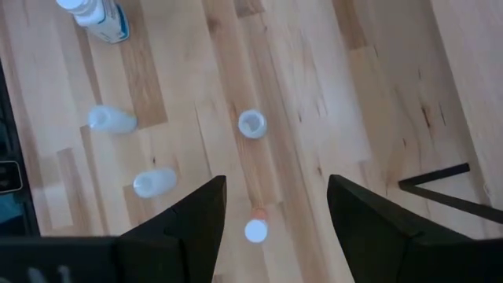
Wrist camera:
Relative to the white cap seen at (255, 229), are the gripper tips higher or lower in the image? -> higher
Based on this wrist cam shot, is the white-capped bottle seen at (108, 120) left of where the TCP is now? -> yep
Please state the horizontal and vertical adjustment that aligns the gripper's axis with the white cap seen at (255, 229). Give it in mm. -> left: 9 millimetres / down: 138 millimetres
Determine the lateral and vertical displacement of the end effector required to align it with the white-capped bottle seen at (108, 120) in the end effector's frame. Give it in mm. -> left: 189 millimetres / down: 28 millimetres
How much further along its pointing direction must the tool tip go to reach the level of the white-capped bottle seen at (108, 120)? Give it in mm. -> 205 millimetres
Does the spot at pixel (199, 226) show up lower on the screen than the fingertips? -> yep
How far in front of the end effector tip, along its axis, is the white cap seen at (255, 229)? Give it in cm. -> 14.3 centimetres
